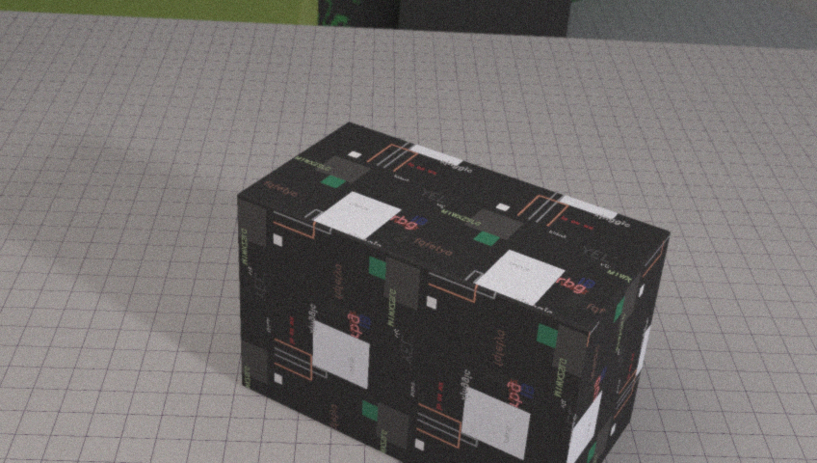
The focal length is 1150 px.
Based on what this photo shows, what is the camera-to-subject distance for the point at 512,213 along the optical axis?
0.37m

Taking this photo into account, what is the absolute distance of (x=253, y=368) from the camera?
0.41m

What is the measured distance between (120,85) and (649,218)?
0.29 m

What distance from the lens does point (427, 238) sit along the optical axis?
1.176ft

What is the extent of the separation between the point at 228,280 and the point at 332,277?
0.12 meters

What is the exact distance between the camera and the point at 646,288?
369 mm

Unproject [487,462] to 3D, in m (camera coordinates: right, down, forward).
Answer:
(0.025, 0.074, 0.369)

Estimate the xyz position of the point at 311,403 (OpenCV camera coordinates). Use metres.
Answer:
(-0.034, 0.060, 0.403)

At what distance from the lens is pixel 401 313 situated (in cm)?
36.0

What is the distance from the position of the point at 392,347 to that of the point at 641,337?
0.277ft

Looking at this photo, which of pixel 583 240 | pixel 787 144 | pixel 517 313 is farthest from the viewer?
pixel 787 144

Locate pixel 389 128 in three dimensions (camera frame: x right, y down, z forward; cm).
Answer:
(-1.0, -5.3, 59.7)

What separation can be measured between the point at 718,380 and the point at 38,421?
25.0 centimetres

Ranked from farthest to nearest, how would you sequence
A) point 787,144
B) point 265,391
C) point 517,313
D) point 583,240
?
point 787,144
point 265,391
point 583,240
point 517,313

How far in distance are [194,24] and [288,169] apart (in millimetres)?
336

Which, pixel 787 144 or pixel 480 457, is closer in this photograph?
pixel 480 457

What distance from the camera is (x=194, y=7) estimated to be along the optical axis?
2088 millimetres

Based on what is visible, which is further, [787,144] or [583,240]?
[787,144]

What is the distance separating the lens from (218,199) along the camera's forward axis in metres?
0.53

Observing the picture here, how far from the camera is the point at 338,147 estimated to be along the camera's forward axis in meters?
0.41

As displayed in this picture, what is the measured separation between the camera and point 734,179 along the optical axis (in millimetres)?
573

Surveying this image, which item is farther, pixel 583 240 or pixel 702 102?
pixel 702 102

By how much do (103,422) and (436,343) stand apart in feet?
0.41
